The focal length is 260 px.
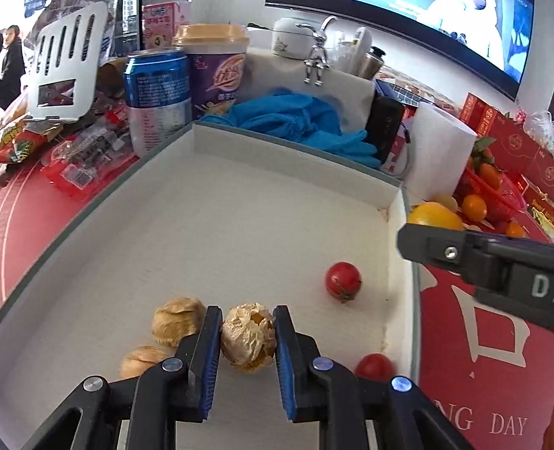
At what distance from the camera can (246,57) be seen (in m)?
0.262

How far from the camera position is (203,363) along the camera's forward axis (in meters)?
0.075

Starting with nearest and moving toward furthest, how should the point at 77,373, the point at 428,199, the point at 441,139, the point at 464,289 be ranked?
the point at 77,373 < the point at 464,289 < the point at 441,139 < the point at 428,199

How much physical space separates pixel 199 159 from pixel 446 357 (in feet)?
0.871

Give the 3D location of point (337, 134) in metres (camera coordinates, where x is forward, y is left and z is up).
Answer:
(0.280, -0.070, 0.102)

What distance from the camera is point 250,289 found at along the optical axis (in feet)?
0.512

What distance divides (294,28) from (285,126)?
4.66 inches

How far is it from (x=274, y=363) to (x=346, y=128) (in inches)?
10.22

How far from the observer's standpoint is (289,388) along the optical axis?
69mm

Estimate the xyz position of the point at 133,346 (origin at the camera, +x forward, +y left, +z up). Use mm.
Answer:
(114, 75, -64)

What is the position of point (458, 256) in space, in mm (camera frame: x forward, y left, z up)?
(109, -91, -14)

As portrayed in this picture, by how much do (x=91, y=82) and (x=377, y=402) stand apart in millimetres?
305

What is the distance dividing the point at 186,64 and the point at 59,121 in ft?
0.513

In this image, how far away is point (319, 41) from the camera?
0.760 ft

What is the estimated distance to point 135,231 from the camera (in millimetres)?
167

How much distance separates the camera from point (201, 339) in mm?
87

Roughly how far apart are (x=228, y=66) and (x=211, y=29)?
0.044m

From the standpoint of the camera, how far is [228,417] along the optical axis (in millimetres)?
100

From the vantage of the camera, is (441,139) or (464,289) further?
(441,139)

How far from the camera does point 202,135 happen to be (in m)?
0.238

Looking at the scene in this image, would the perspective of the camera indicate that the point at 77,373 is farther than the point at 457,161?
No

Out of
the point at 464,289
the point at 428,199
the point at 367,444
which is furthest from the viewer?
the point at 428,199
